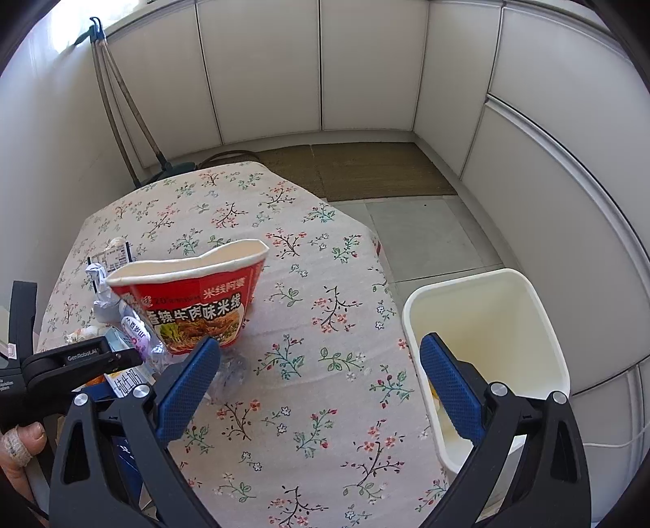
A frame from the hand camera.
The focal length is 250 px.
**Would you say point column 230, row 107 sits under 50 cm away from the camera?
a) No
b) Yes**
a

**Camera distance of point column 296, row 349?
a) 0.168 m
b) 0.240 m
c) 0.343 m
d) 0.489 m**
b

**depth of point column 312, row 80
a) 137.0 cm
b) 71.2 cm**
b

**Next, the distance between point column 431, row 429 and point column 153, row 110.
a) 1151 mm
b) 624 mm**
a

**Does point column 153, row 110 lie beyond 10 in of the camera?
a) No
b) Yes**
b

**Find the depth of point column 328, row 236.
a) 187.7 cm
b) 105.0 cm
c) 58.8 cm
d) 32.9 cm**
d

